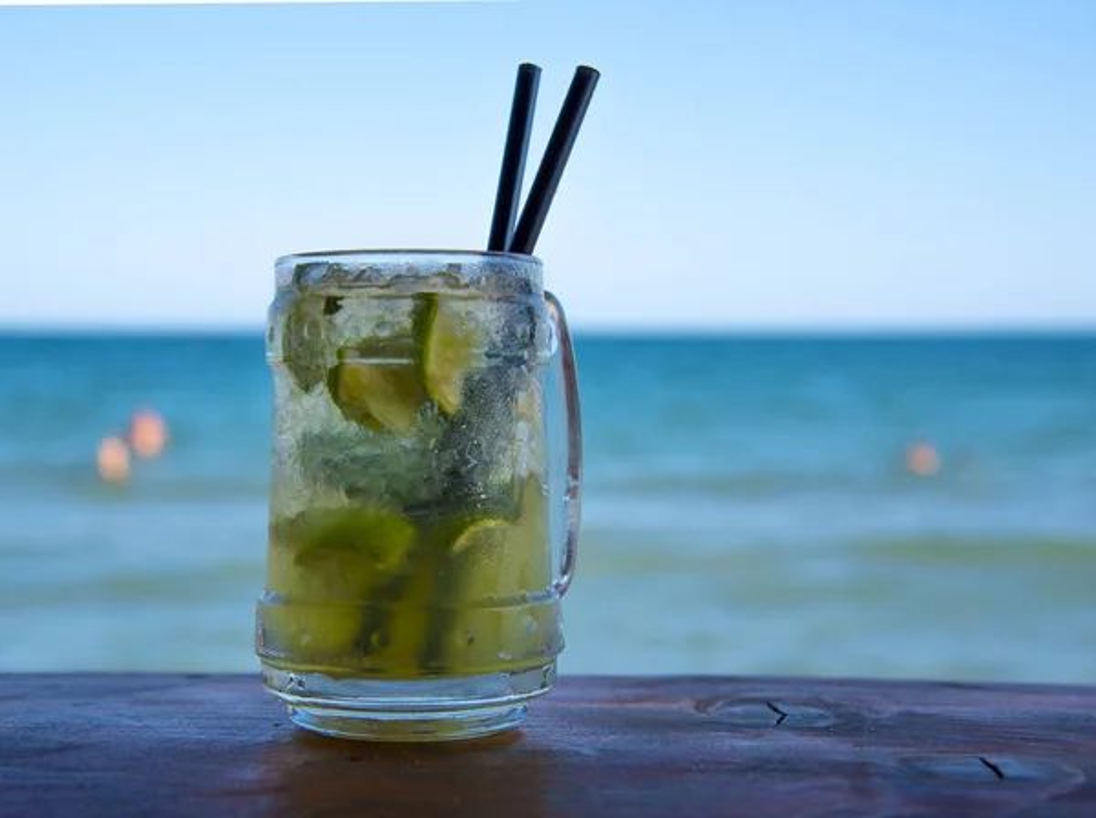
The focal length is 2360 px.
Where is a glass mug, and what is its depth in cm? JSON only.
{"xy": [417, 492], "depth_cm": 61.9}
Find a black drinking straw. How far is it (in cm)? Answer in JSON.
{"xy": [514, 156], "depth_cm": 65.6}
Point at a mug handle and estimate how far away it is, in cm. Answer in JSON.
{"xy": [570, 444], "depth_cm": 67.3}
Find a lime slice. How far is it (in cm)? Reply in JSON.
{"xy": [448, 349], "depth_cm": 62.7}
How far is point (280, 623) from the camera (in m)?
0.639
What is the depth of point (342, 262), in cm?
63.3
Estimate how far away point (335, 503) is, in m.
0.626
